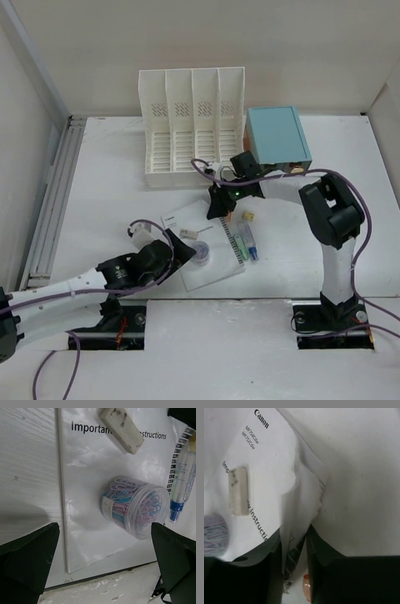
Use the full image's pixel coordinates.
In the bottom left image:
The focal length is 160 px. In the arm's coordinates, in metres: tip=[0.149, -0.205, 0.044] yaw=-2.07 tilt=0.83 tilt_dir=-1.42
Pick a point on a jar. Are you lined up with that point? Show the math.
Jar: at (135, 508)
Where the gripper would land if lowered vertically: (80, 511)
Gap right in the picture ≈ 0.030 m
Gap up in the picture ≈ 0.012 m
Picture right, in the arm's axes = (cos(yaw), sin(yaw)) = (cos(-2.07), sin(-2.07)) = (-0.479, -0.878)
Picture up, in the arm's axes = (-sin(yaw), cos(yaw)) = (0.878, -0.479)
Move = gap right × picture right + gap up × picture up = 0.030 × (-0.479, -0.878) + 0.012 × (0.878, -0.479) = (-0.004, -0.032) m
New position = tip + move = (0.149, -0.205) + (-0.004, -0.032) = (0.145, -0.237) m
Distance to move = √((-0.004)² + (-0.032)²) = 0.032 m
Lined up (within 0.02 m)? 0.032 ≥ 0.02, so no
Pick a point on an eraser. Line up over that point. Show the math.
Eraser: at (121, 426)
Where the gripper would land if lowered vertically: (80, 511)
Gap right in the picture ≈ 0.044 m
Gap up in the picture ≈ 0.085 m
Picture right, in the arm's axes = (cos(yaw), sin(yaw)) = (cos(-2.07), sin(-2.07)) = (-0.479, -0.878)
Picture up, in the arm's axes = (-sin(yaw), cos(yaw)) = (0.878, -0.479)
Move = gap right × picture right + gap up × picture up = 0.044 × (-0.479, -0.878) + 0.085 × (0.878, -0.479) = (0.054, -0.079) m
New position = tip + move = (0.149, -0.205) + (0.054, -0.079) = (0.203, -0.284) m
Distance to move = √(0.054² + (-0.079)²) = 0.096 m
Lined up before moving (within 0.02 m)? 0.096 ≥ 0.02, so no
